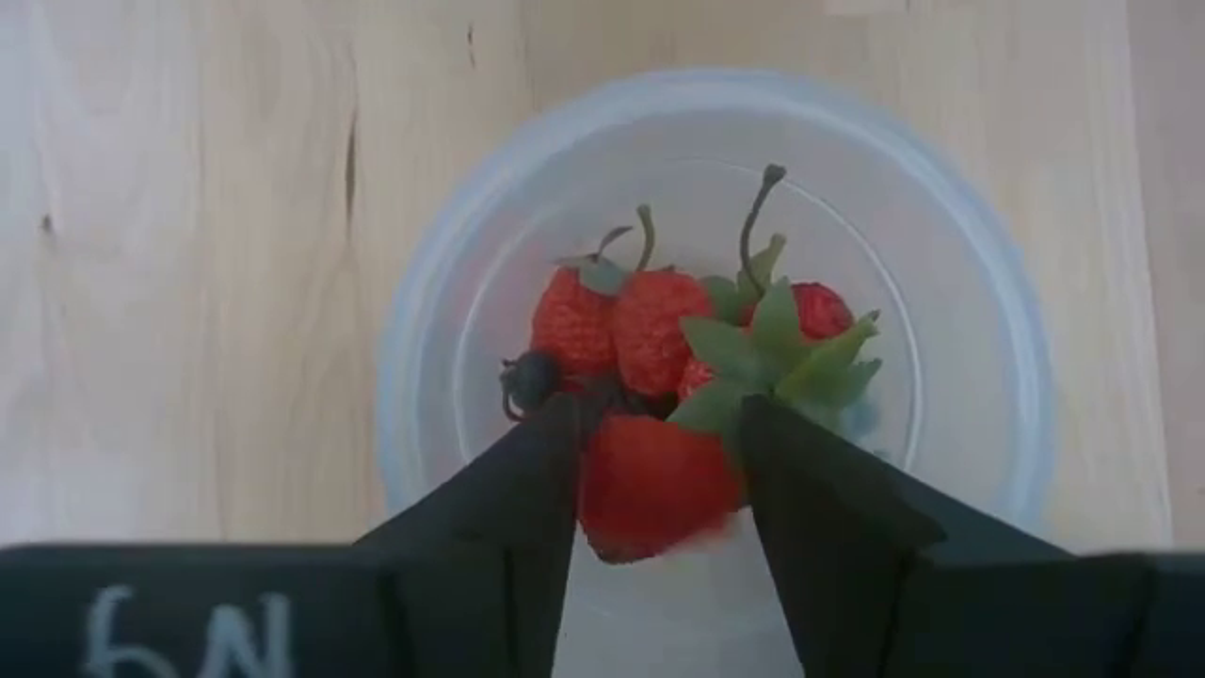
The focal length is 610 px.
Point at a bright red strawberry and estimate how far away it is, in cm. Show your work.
Pixel: (659, 500)
Opposite edges: (578, 507), (722, 450)
Size in the image = √((722 − 578)² + (507 − 450)²) = 155 px
True size ≈ 2.6 cm
Distance = focal length × true size / size in the image = 610 × 2.6 / 155 = 10.2 cm
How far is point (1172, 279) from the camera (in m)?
0.183
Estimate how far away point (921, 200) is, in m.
0.097
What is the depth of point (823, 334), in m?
0.108
